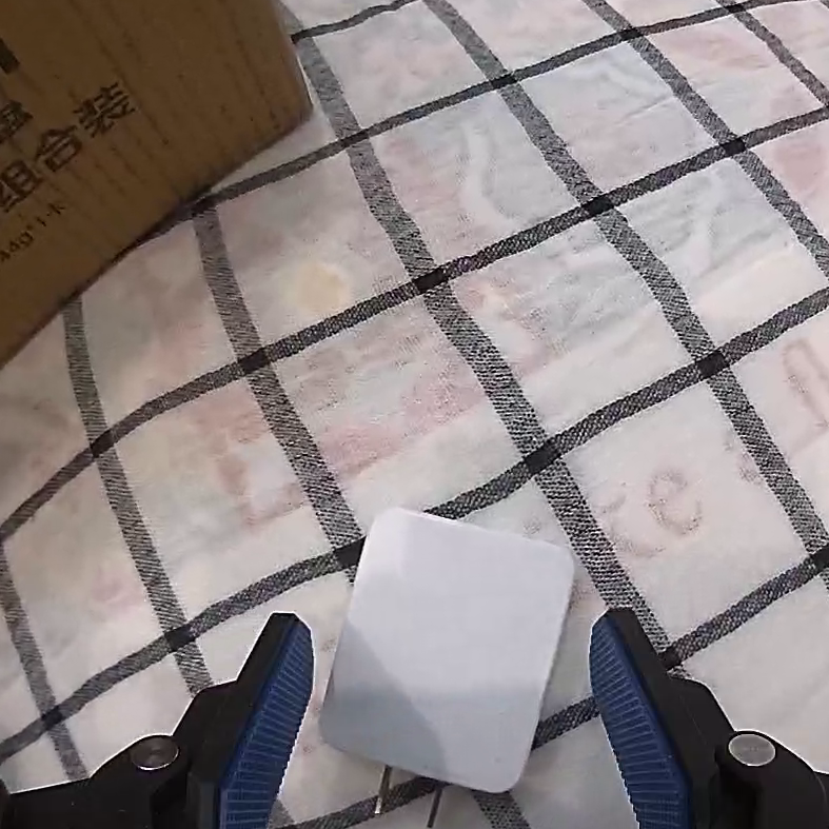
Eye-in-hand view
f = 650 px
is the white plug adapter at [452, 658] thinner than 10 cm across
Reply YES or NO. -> YES
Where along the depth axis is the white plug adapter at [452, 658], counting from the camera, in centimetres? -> about 12.8 cm
